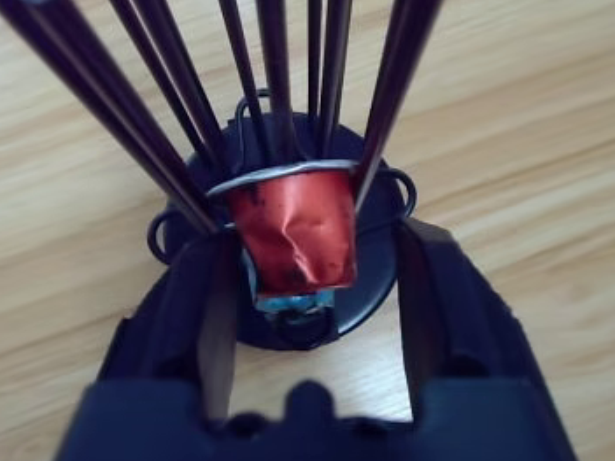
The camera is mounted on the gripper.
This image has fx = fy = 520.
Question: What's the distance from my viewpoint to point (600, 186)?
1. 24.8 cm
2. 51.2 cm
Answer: 1.

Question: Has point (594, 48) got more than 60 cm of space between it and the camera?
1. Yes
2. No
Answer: 2.

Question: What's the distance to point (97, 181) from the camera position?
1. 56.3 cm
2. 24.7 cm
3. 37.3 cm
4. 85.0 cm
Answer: 2.

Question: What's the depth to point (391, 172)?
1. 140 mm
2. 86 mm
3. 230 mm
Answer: 3.

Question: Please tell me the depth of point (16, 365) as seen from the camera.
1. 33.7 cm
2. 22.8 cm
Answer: 2.

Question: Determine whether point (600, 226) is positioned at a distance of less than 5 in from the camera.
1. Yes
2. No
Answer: 2.

